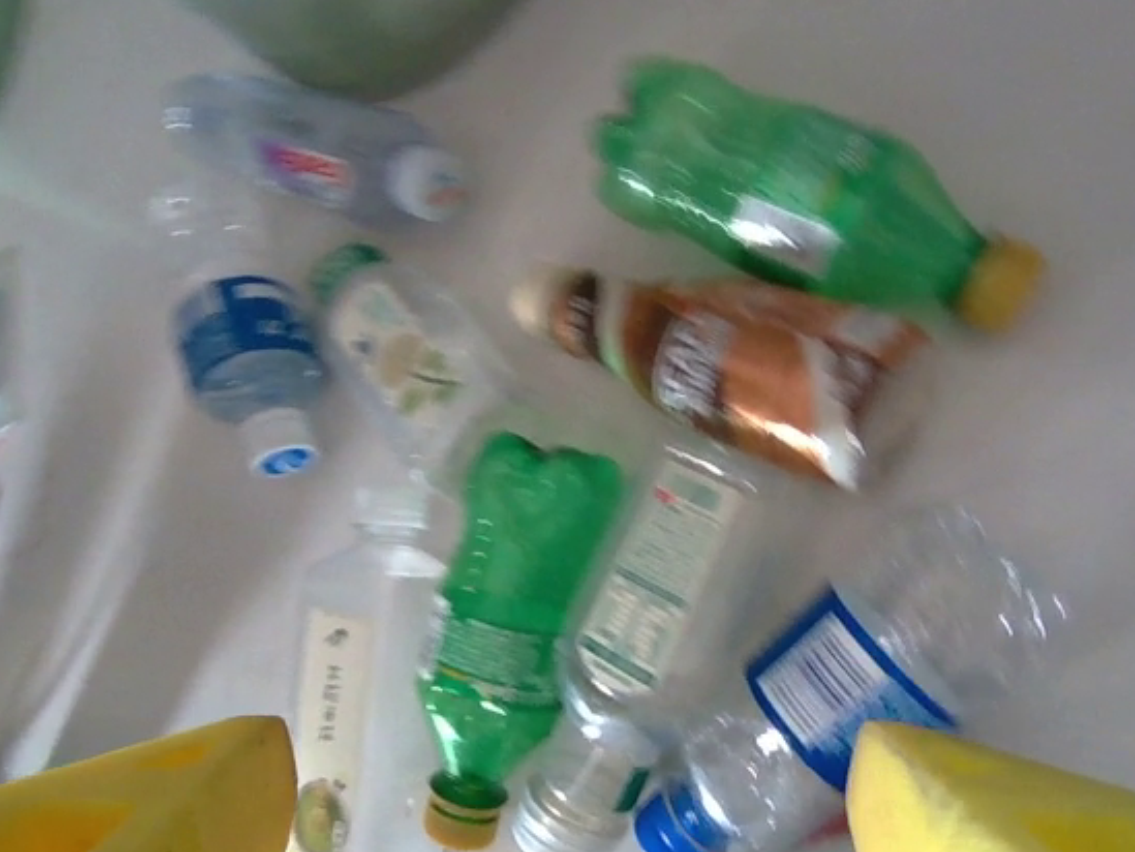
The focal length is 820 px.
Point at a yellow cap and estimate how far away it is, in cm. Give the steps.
Location: (1005, 278)
Edge pixels: (980, 330), (1023, 243)
Size in pixels = √((1023 − 980)² + (330 − 243)²) = 97 px
Physical size ≈ 3.0 cm
Distance from the camera = focal length × physical size ÷ size in pixels = 820 × 3.0 ÷ 97 = 25.4 cm
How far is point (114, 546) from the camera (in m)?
0.475
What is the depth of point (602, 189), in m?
0.317
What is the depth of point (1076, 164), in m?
0.284
